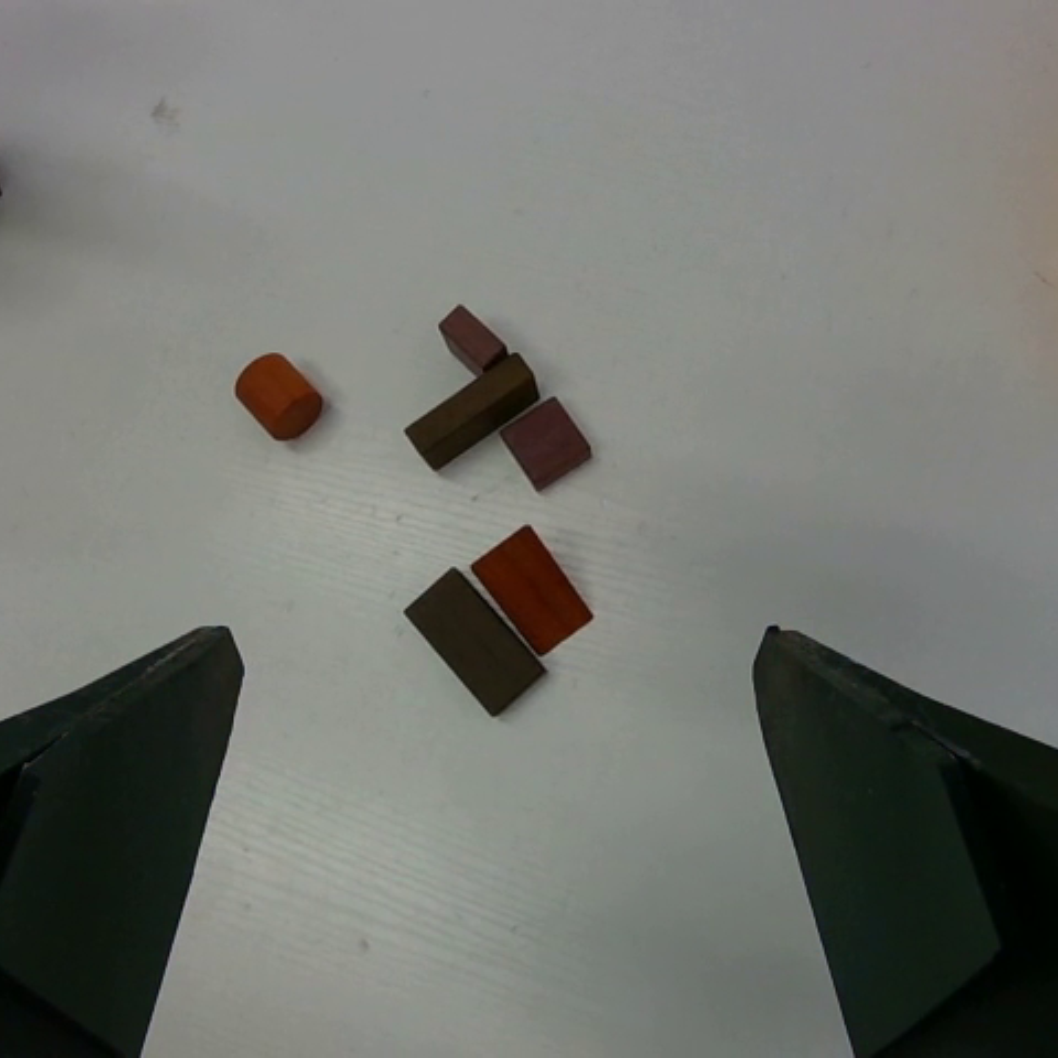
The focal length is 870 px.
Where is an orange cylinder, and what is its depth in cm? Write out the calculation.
Position in the image: (281, 397)
Edges: (248, 366), (309, 427)
Size in the image = sqrt((309 - 248)**2 + (427 - 366)**2) = 86 px
True size ~ 3.8 cm
Distance = focal length * true size / size in the image = 870 * 3.8 / 86 = 38.4 cm
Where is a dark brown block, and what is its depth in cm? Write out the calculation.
Position in the image: (450, 616)
Edges: (428, 590), (519, 693)
Size in the image = sqrt((519 - 428)**2 + (693 - 590)**2) = 137 px
True size ~ 5.7 cm
Distance = focal length * true size / size in the image = 870 * 5.7 / 137 = 36.2 cm
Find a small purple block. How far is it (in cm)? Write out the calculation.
Position in the image: (545, 439)
Edges: (527, 414), (566, 473)
Size in the image = sqrt((566 - 527)**2 + (473 - 414)**2) = 71 px
True size ~ 3.1 cm
Distance = focal length * true size / size in the image = 870 * 3.1 / 71 = 38.0 cm
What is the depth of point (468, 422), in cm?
36.8
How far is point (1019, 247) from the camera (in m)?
0.38
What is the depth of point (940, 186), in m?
0.39
